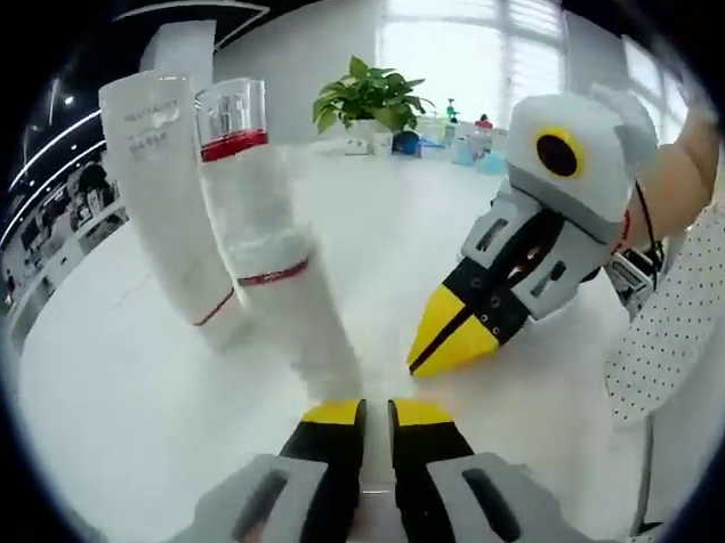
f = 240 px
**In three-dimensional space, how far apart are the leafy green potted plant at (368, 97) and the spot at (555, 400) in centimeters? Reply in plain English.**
The Euclidean distance from the leafy green potted plant at (368, 97) to the spot at (555, 400) measures 84.0 centimeters.

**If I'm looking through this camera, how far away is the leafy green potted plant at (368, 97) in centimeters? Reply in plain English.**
In camera coordinates, the leafy green potted plant at (368, 97) has a depth of 63.0 centimeters.

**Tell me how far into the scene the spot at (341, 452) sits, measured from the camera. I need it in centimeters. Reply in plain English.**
The distance from the camera to the spot at (341, 452) comes out to 6.2 centimeters.

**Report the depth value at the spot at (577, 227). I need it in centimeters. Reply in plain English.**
The distance from the camera to the spot at (577, 227) is 9.1 centimeters.

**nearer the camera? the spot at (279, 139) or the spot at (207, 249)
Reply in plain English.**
Of the spot at (279, 139) and the spot at (207, 249), the shallower in depth is the spot at (207, 249).

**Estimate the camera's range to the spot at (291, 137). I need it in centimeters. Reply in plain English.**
Along the camera's viewing axis, the spot at (291, 137) is 222.6 centimeters out.

